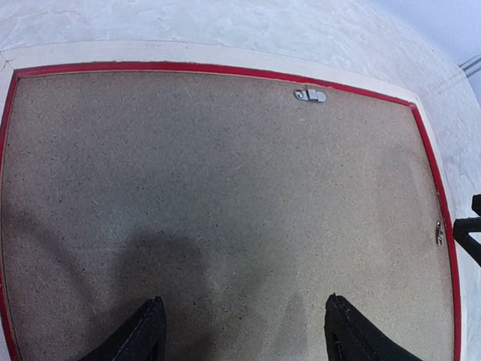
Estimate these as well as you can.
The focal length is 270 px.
Along where the gripper points, the separation between its tips and the metal clip seen at (x=311, y=94) is 11 centimetres.
To reach the metal clip seen at (x=311, y=94), the hand has to go right.
Going by the hand-eye camera, the hand must shift toward the metal clip seen at (x=311, y=94) up.
